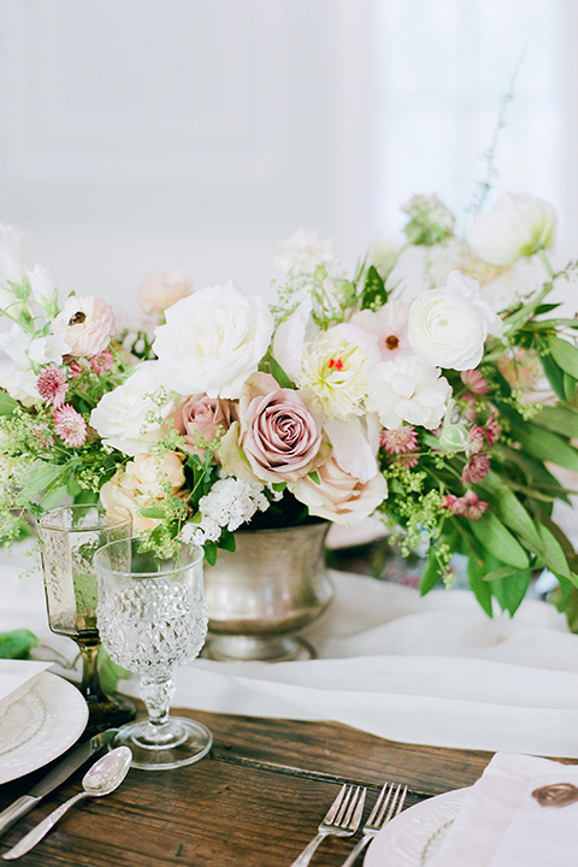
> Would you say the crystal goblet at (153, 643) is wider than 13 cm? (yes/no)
no
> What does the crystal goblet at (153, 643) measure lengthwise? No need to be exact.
approximately 17 cm
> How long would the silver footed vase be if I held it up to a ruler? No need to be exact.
approximately 14 cm
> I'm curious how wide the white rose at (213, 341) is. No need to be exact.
approximately 9 cm
